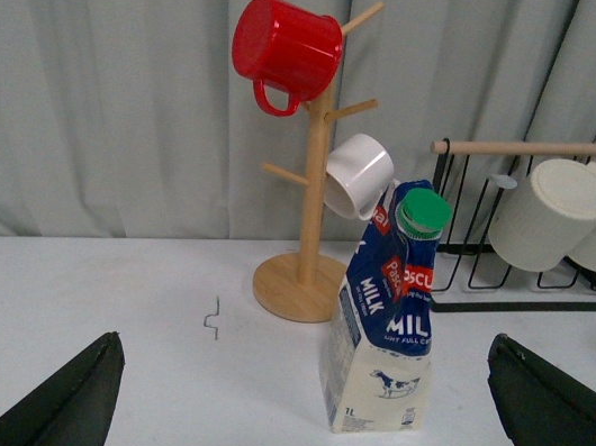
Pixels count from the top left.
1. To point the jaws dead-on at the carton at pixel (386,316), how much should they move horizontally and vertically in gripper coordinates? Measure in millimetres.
right: 74 millimetres and down: 114 millimetres
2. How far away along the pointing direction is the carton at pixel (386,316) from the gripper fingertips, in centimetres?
14.6 centimetres
